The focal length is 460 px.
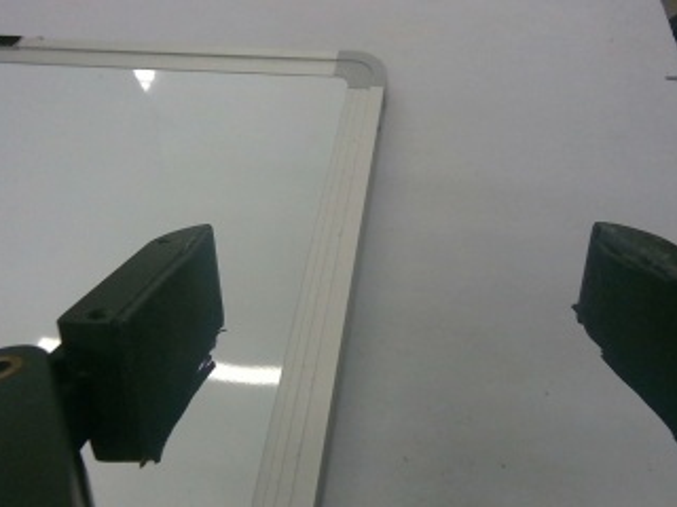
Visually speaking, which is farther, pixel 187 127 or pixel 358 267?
pixel 187 127

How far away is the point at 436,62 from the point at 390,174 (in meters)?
0.078

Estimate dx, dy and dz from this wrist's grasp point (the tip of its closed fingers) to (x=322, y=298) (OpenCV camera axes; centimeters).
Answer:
(-2.1, 0.9, 4.2)

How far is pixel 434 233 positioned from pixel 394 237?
0.052ft

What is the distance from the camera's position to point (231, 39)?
0.251 m

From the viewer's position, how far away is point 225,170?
19.2cm

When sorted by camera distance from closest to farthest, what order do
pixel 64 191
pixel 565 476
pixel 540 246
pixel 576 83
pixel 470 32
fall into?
pixel 565 476, pixel 540 246, pixel 64 191, pixel 576 83, pixel 470 32

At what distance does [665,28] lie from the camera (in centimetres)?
23.1

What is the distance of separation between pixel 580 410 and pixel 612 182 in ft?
0.321

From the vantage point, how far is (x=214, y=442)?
0.455ft

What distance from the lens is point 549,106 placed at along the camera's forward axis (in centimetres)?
20.8

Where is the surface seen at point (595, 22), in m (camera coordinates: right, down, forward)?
(0.139, -0.125, 0.238)

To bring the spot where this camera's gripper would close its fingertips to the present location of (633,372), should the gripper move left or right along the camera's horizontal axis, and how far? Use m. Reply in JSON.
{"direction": "right", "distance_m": 0.039}

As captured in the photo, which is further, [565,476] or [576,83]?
[576,83]

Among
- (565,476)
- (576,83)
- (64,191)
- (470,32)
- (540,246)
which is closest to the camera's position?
(565,476)

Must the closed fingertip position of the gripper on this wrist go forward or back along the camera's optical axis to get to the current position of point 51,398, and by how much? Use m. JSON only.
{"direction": "back", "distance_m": 0.052}

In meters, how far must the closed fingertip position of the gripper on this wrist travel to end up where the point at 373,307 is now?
0.054

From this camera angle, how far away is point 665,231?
0.169 m

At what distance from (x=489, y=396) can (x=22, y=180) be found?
0.203 m

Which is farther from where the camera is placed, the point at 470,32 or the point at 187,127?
the point at 470,32

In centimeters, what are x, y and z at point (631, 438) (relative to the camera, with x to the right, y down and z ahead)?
(8.8, 5.6, 13.3)

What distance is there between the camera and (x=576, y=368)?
145 millimetres

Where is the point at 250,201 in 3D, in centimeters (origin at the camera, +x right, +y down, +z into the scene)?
(-3.4, -2.0, 18.3)

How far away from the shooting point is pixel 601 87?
212 mm

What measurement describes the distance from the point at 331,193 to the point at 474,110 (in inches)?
3.38

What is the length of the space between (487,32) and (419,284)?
0.514ft

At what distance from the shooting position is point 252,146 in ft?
0.651
